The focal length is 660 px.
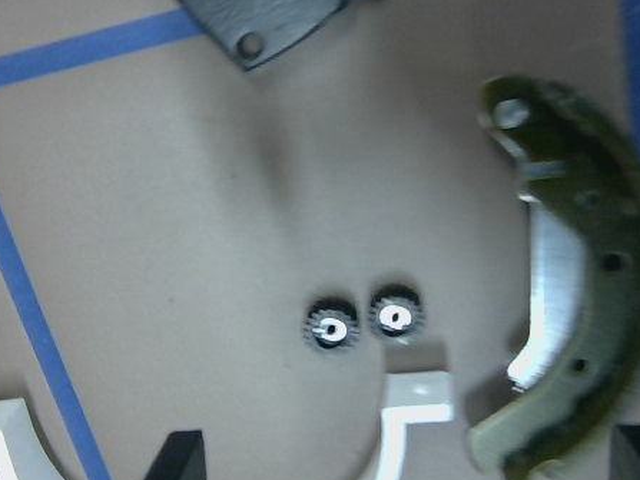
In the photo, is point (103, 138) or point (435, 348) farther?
point (435, 348)

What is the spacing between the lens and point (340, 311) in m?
0.258

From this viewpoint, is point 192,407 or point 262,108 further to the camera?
point 192,407

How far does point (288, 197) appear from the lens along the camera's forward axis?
0.802 feet

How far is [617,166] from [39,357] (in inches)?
9.01

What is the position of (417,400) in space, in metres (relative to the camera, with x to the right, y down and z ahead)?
(0.036, 0.059, 0.248)

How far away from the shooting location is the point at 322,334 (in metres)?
0.262

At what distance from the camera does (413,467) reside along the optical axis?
28.2 cm

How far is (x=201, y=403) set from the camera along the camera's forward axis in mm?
277

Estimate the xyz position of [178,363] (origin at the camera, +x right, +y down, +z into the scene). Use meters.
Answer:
(-0.056, 0.049, 0.271)

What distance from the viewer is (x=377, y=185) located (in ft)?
0.789

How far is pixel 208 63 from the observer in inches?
9.03

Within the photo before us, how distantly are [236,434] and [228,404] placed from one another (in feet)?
0.048

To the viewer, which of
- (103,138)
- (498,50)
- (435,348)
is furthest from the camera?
(435,348)

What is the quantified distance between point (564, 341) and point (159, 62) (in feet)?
0.577

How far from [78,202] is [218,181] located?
0.053 meters

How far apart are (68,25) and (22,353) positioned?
131 mm

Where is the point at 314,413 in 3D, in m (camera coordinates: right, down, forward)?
(-0.002, 0.071, 0.276)

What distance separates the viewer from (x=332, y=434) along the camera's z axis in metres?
0.279

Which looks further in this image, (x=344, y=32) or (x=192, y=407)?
(x=192, y=407)

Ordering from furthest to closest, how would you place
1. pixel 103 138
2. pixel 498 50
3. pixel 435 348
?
pixel 435 348 > pixel 103 138 > pixel 498 50

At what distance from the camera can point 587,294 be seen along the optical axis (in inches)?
9.10

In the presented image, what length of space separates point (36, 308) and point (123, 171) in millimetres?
68
